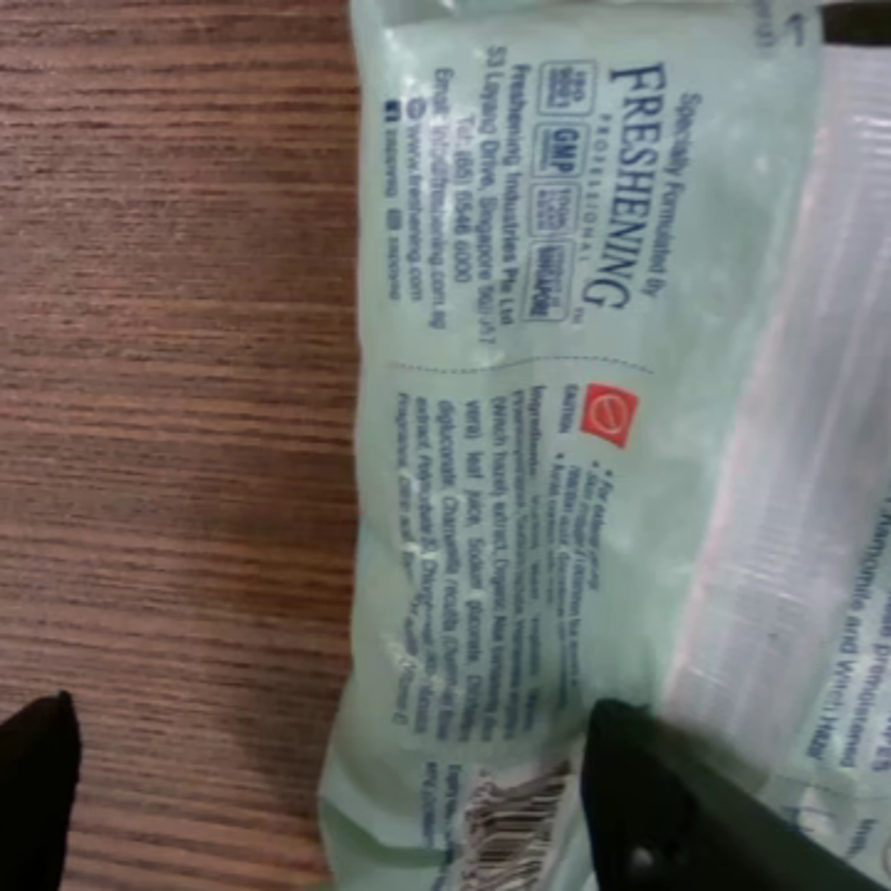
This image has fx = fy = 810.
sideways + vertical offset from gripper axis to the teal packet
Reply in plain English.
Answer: Aiming the tool tip at the teal packet without moving forward requires 3.8 centimeters right and 4.3 centimeters up.
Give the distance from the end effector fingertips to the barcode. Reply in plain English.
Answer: The barcode is located 2.5 centimeters from the end effector's fingertips.
